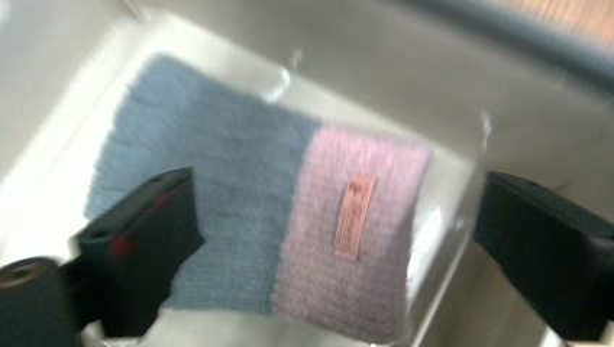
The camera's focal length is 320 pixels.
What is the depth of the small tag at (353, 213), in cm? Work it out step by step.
Physical size: about 3.3 cm
Endpoints: (343, 256), (362, 177)
Size in pixels = sqrt((362 - 343)^2 + (256 - 177)^2) = 81 px
Depth = focal length * physical size / size in pixels = 320 * 3.3 / 81 = 13.0 cm
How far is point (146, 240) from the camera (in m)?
0.07
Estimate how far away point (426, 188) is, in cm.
16.4
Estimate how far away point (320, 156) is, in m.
0.13
